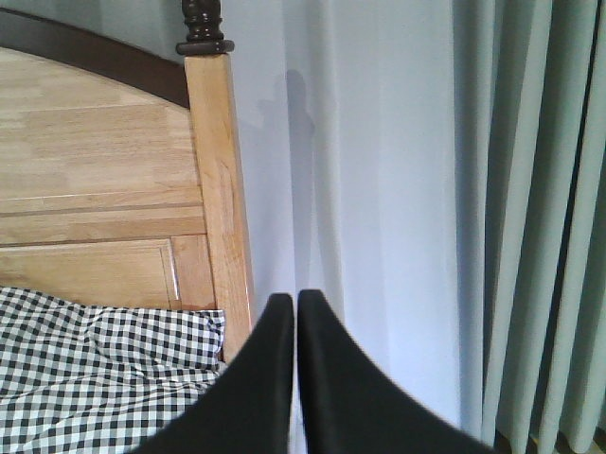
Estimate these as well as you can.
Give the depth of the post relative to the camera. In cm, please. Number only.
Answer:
77.5
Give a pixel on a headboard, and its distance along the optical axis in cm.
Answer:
x=95, y=180, 79.0 centimeters
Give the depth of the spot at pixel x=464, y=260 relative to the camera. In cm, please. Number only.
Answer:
101.1
